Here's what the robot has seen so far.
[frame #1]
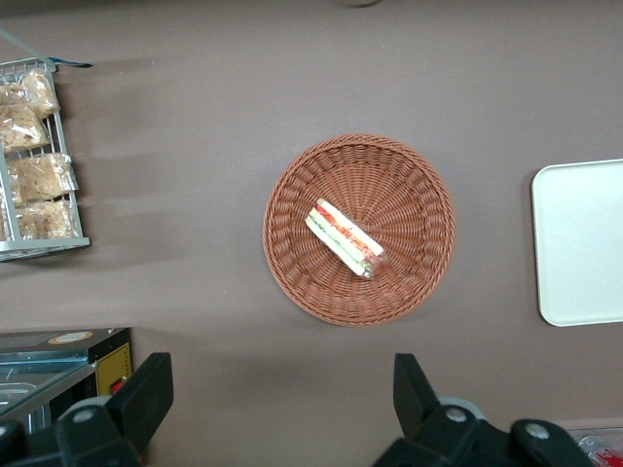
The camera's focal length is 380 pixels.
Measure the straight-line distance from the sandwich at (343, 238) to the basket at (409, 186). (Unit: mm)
About 148 mm.
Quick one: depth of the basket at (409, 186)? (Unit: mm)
About 611 mm.
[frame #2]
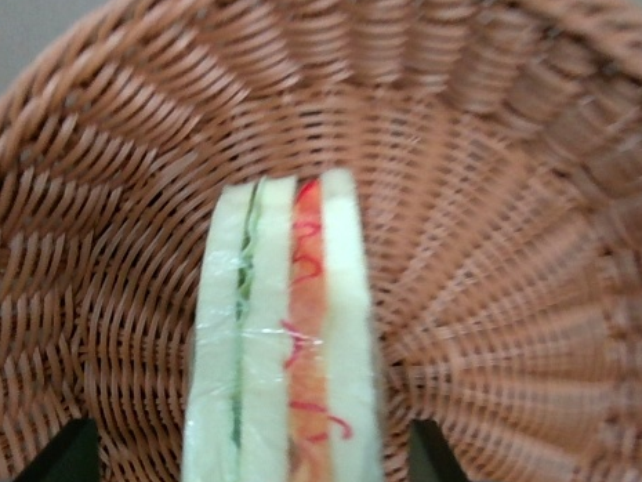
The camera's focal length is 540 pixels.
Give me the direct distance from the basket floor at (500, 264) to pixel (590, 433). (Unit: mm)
About 80 mm.
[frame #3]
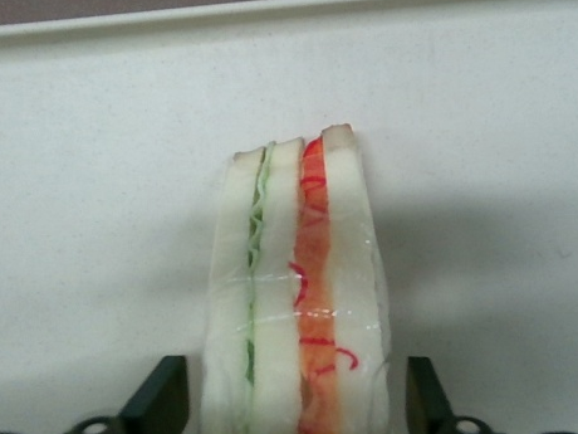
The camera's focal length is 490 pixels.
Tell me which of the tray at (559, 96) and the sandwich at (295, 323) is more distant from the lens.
The tray.
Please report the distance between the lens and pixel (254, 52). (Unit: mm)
About 182 mm.
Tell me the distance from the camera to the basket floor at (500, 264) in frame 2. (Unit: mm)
About 207 mm.
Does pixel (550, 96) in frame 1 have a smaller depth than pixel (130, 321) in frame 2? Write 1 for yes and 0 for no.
0
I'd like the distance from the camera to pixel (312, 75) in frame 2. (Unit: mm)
About 192 mm.
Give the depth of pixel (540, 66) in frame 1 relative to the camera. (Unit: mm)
About 610 mm.
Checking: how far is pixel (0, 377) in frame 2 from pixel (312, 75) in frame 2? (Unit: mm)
About 156 mm.
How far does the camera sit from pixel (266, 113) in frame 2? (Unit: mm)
About 197 mm.
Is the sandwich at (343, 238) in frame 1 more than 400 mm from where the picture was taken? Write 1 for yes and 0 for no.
1
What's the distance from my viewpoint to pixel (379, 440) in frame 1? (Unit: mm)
About 641 mm.
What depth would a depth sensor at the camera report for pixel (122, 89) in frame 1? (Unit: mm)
About 635 mm.
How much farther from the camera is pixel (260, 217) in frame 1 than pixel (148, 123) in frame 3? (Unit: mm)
451 mm.
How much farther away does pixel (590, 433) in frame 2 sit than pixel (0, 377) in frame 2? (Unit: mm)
About 30 mm.
